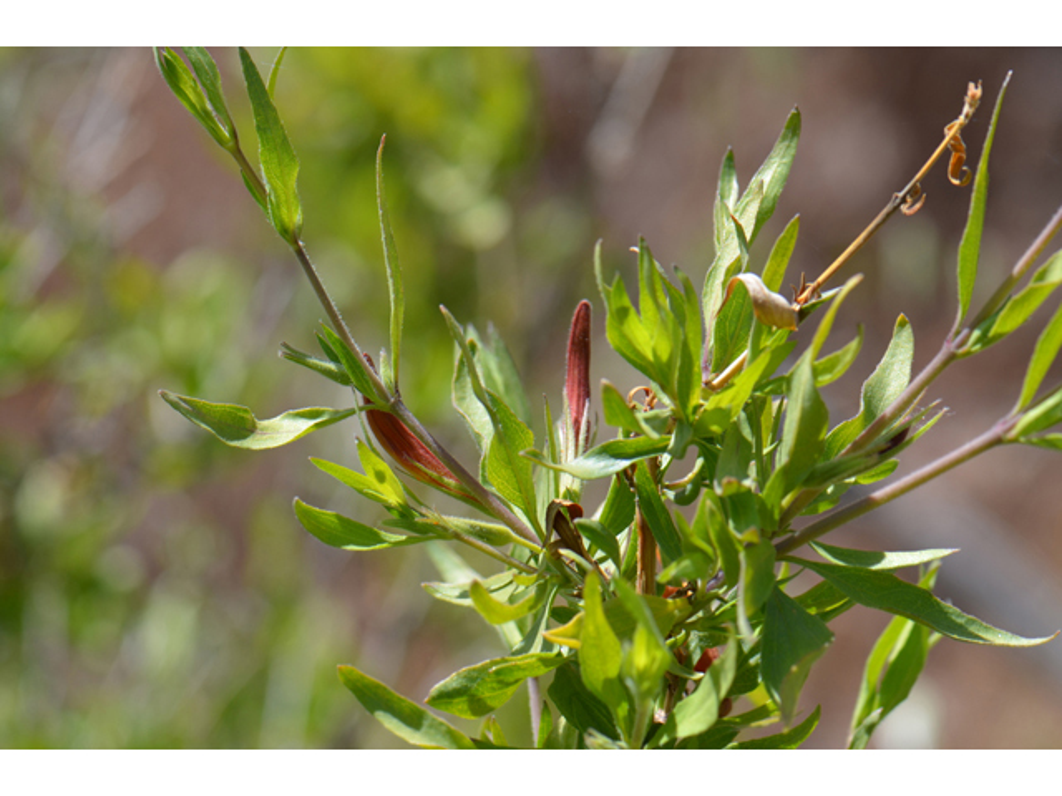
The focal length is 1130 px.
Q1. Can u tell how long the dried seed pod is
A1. Approximately 0.010 m.

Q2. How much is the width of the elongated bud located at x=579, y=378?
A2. Approximately 0.004 m.

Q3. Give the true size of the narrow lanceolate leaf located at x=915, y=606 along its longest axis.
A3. Approximately 0.036 m.

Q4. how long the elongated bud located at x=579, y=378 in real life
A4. Approximately 0.025 m.

